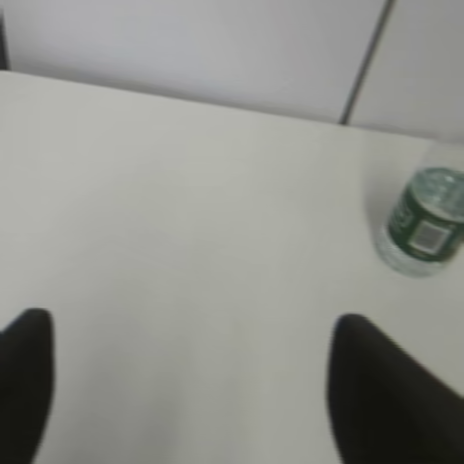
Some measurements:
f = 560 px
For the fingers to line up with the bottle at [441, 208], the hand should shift 19cm to the right.
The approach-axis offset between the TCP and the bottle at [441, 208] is 30cm.
